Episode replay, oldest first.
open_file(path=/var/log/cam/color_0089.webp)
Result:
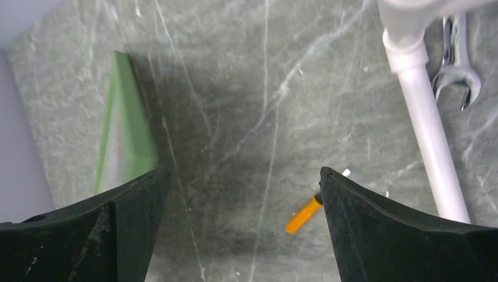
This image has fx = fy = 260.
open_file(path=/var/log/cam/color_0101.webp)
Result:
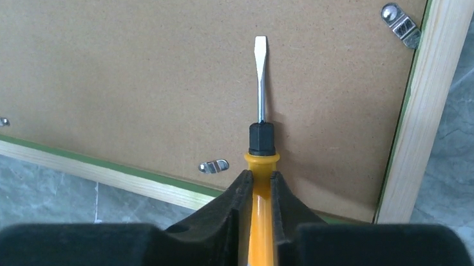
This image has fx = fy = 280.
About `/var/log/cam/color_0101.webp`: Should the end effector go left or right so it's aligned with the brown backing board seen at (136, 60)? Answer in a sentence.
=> Relative to the gripper, the brown backing board seen at (136, 60) is on the left.
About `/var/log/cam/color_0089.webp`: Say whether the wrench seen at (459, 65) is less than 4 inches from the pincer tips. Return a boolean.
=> False
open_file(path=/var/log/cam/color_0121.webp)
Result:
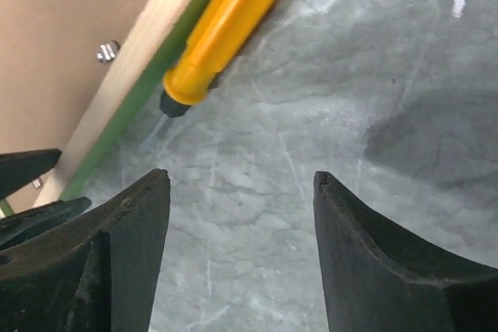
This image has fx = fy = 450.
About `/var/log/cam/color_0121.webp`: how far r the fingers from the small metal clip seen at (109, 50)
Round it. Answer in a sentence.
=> The small metal clip seen at (109, 50) lies roughly 4 inches from the fingertips.
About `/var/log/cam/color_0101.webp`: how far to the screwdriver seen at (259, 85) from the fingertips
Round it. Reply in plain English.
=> Distance from the fingertips to the screwdriver seen at (259, 85): 2 inches.
